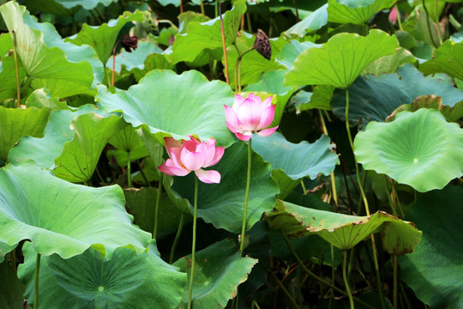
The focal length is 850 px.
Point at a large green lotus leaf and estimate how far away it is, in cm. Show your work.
Pixel: (344, 227)
Endpoints: (265, 215), (419, 238)
Size in the image = √((419 − 265)² + (238 − 215)²) = 156 px
Physical size ≈ 44.2 cm
Depth = focal length × physical size / size in the image = 850 × 44.2 / 156 = 240.8 cm
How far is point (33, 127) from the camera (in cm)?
261.5
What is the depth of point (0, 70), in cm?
275.4
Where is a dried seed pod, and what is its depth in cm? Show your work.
Pixel: (262, 45)
Endpoints: (257, 29), (268, 59)
Size in the image = √((268 − 257)² + (59 − 29)²) = 32 px
Physical size ≈ 10.1 cm
Depth = focal length × physical size / size in the image = 850 × 10.1 / 32 = 268.3 cm
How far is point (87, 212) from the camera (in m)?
2.127
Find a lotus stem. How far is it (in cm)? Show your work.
Pixel: (245, 200)
Endpoints: (241, 255), (251, 138)
Size in the image = √((251 − 241)² + (255 − 138)²) = 117 px
Physical size ≈ 32.2 cm
Depth = focal length × physical size / size in the image = 850 × 32.2 / 117 = 233.9 cm
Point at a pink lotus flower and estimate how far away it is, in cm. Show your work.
Pixel: (192, 158)
Endpoints: (167, 153), (218, 161)
Size in the image = √((218 − 167)² + (161 − 153)²) = 52 px
Physical size ≈ 13.7 cm
Depth = focal length × physical size / size in the image = 850 × 13.7 / 52 = 223.9 cm
